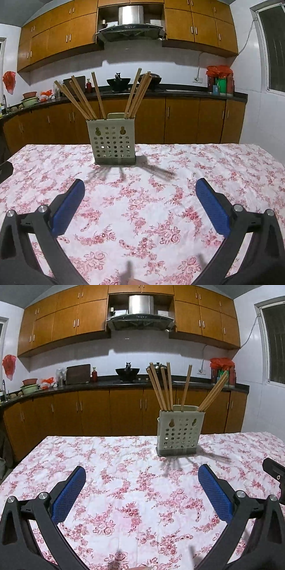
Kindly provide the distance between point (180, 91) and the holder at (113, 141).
162.0 cm
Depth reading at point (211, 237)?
17.3 cm
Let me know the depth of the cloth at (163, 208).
25.2 cm
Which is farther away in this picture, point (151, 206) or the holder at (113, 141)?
the holder at (113, 141)
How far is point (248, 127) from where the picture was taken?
140.5 cm
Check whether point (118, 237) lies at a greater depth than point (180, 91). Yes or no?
no
